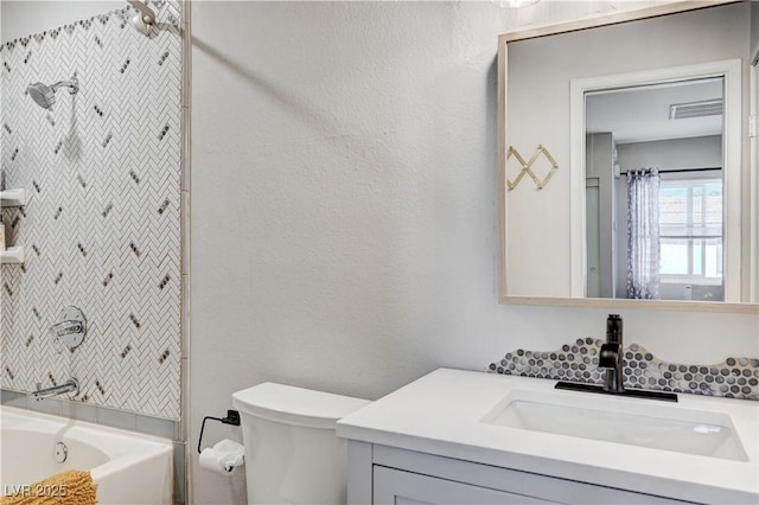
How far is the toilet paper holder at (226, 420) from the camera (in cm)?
166.8
